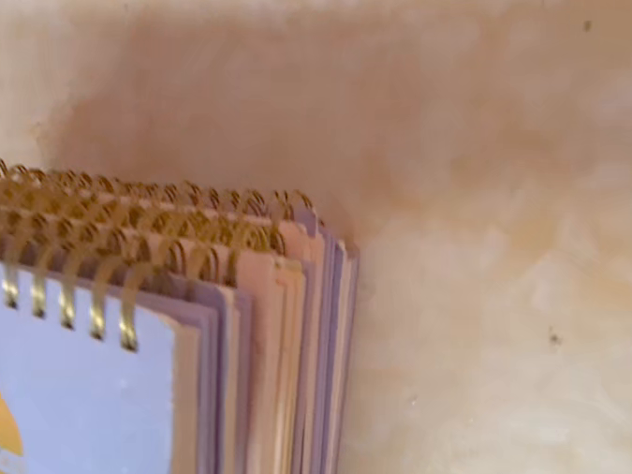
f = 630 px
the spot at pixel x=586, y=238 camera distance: 0.180 m
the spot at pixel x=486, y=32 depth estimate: 0.190 m
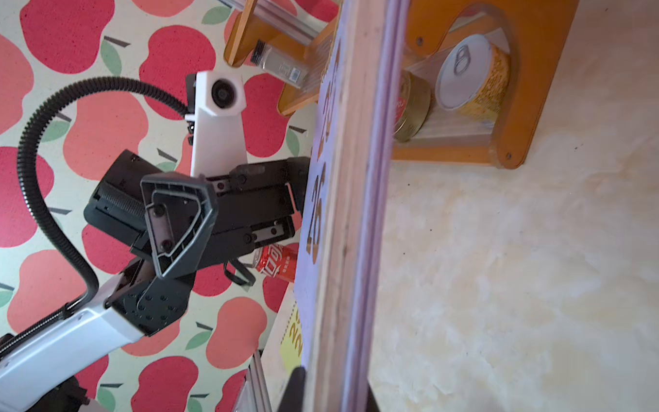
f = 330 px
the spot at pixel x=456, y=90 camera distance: 0.350 m
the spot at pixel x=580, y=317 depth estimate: 0.245 m
